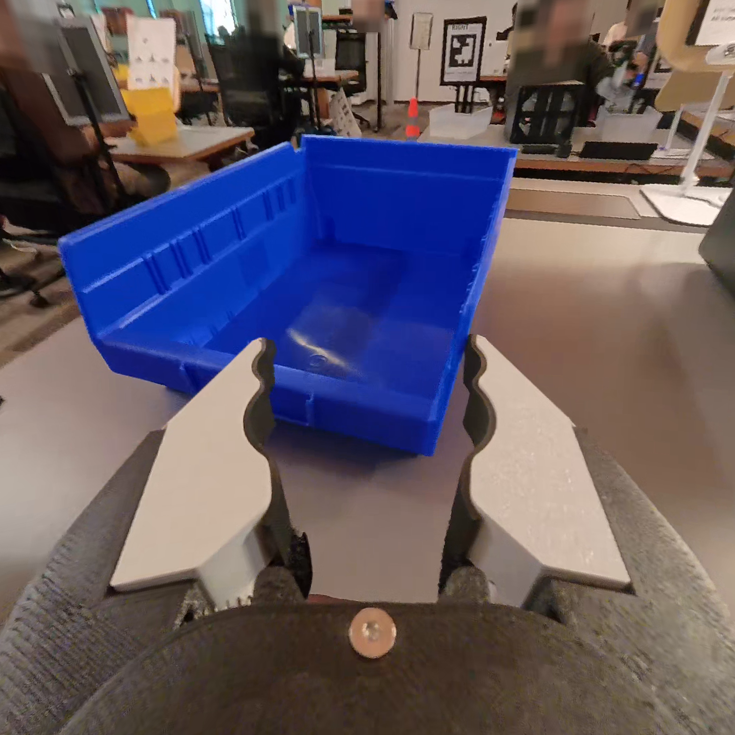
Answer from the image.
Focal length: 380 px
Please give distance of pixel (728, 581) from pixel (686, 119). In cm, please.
228.1 centimetres
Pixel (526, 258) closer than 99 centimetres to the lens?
yes
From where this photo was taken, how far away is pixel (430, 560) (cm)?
17.2 centimetres
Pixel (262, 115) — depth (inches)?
140.7 inches
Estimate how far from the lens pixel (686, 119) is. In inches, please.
65.8 inches
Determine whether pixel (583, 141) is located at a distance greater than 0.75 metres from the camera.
yes
